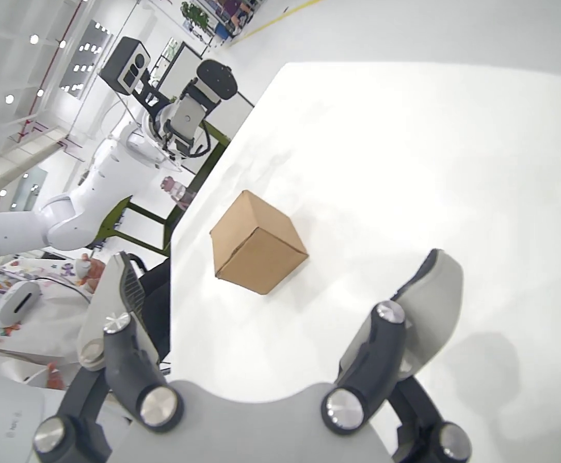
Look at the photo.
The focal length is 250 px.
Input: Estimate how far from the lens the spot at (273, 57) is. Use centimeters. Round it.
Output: 235
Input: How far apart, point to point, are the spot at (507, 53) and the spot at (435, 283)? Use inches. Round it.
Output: 48
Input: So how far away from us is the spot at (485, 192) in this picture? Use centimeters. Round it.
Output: 18
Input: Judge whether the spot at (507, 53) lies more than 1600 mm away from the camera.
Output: no
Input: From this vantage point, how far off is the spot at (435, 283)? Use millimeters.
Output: 83
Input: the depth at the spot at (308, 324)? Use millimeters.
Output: 254
